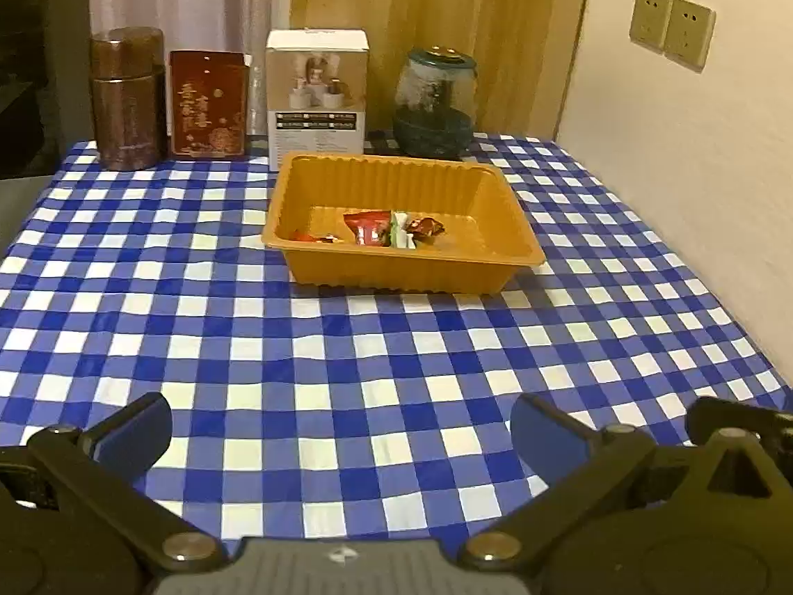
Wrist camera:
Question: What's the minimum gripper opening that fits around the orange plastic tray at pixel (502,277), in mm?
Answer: 278 mm

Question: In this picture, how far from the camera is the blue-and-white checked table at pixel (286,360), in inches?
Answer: 17.5 in

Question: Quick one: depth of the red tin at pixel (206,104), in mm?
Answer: 694 mm

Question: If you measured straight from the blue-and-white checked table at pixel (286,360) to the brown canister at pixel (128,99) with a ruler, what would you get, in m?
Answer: 0.450 m

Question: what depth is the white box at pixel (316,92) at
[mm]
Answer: 670 mm

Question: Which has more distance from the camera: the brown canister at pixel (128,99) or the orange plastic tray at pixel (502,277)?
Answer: the brown canister

